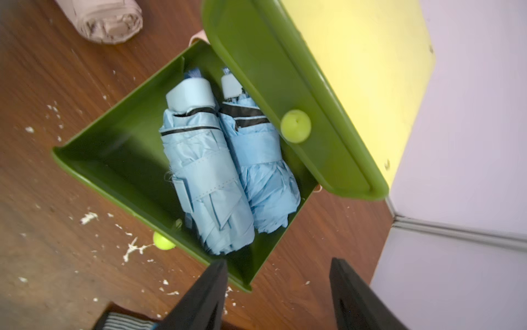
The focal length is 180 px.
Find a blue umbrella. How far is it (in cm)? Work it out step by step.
Location: (205, 179)
Edge pixels: (172, 175), (230, 155)
Size in pixels = sqrt((230 - 172)^2 + (175 - 155)^2) = 61 px
True size: about 5.8 cm
Depth = focal length * true size / size in pixels = 180 * 5.8 / 61 = 17.1 cm
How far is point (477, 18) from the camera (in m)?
0.289
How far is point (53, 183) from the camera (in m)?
0.201
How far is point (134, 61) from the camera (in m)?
0.257
